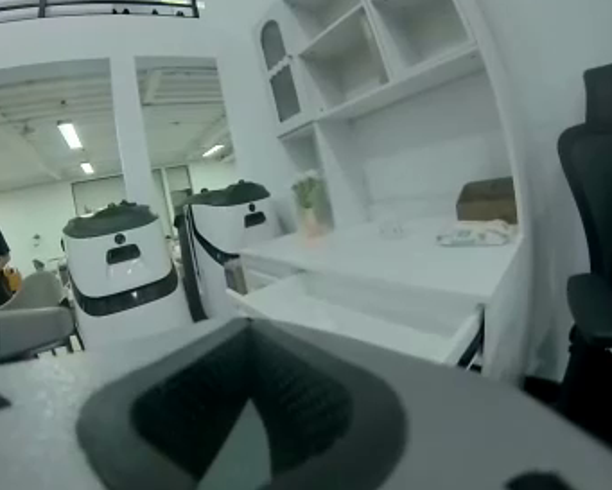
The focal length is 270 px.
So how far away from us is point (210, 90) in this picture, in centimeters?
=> 295.7 cm
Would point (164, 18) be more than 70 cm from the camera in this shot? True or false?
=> True
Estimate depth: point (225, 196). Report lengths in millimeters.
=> 1521 mm
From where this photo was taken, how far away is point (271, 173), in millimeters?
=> 1850 mm
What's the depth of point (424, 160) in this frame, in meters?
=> 1.039 m
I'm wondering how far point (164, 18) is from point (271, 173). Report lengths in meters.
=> 1.729 m
